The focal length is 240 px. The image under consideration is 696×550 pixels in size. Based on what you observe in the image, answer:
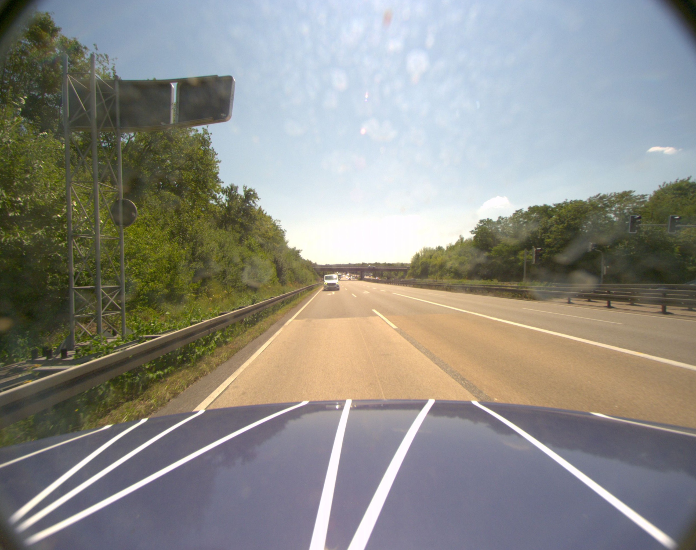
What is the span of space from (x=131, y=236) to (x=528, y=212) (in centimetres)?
6203

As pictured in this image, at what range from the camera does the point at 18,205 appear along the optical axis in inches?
188

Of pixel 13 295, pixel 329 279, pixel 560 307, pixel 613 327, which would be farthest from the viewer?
pixel 329 279

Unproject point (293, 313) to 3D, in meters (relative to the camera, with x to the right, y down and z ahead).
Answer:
(-2.70, 1.73, 11.93)

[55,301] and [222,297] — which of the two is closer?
[55,301]

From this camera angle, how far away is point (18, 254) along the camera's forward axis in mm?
4677

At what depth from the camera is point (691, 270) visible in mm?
30881

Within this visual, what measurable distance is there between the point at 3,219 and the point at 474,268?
66560mm

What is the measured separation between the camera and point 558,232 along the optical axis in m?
42.2

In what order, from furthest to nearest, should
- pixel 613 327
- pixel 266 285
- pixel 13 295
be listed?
pixel 266 285 → pixel 613 327 → pixel 13 295

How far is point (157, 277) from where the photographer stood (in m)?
8.85

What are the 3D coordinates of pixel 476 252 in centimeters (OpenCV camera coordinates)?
(3308, -644, 6346)

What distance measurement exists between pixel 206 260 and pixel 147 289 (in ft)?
12.6

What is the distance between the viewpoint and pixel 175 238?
447 inches

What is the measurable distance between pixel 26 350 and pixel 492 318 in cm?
1282

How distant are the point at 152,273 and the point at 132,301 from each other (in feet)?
4.63

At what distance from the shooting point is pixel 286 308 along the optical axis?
13.2 meters

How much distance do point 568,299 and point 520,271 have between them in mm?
41934

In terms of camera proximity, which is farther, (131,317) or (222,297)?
(222,297)

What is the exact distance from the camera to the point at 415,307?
1286 centimetres

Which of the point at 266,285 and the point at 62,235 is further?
the point at 266,285

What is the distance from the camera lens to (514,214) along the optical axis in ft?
171

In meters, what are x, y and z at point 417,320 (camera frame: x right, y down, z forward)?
(2.52, 1.57, 9.08)
